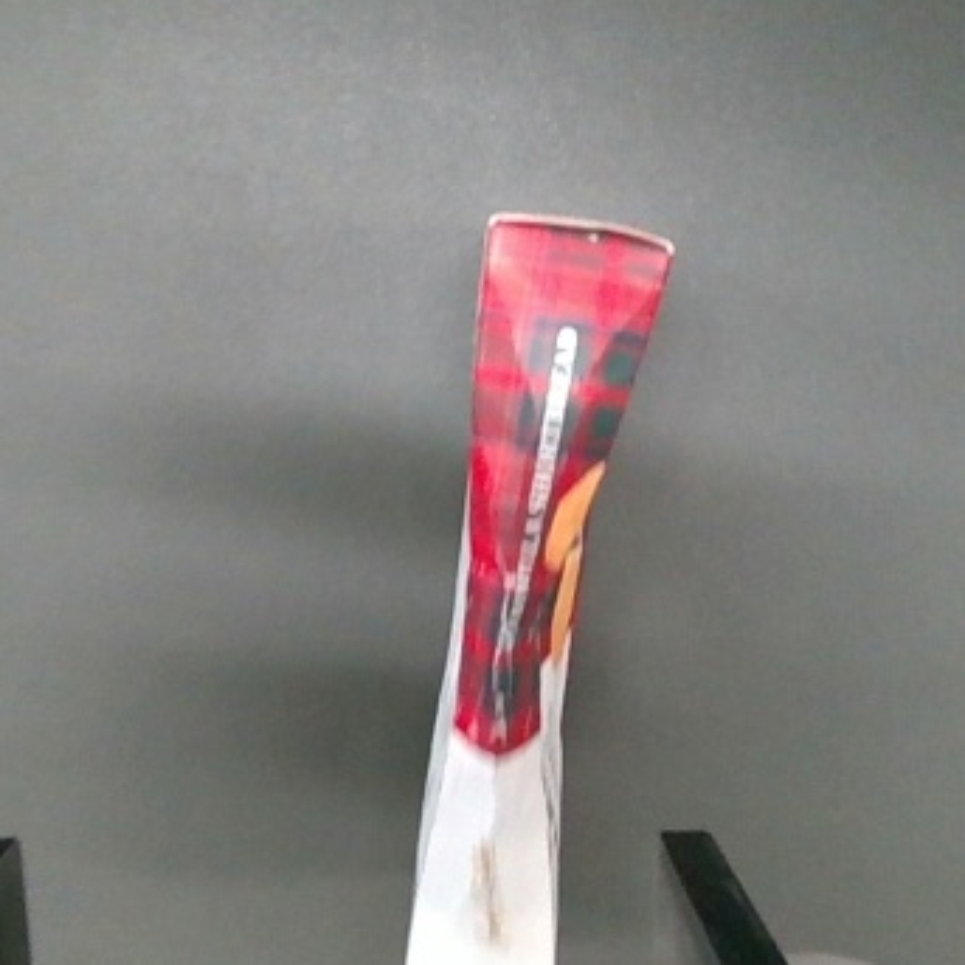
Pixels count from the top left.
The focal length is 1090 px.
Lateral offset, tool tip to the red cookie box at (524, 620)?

Just about 3.9 centimetres to the right.

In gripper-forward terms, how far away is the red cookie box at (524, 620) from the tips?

The red cookie box at (524, 620) is 9.7 centimetres ahead.

